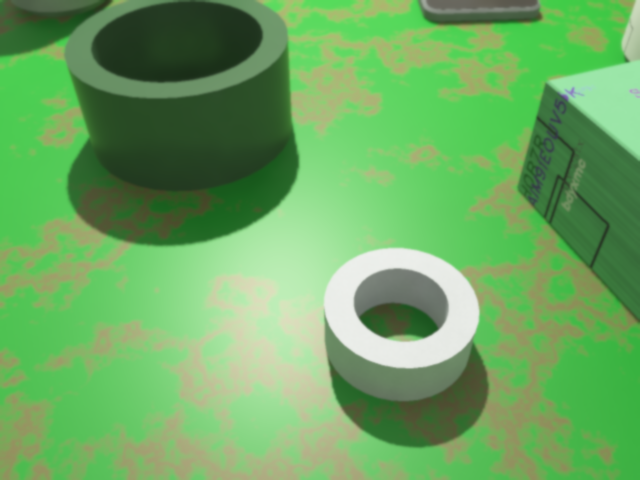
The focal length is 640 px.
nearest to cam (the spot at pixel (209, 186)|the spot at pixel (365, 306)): spot at pixel (365, 306)
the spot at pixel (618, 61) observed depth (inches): 14
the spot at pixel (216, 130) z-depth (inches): 11
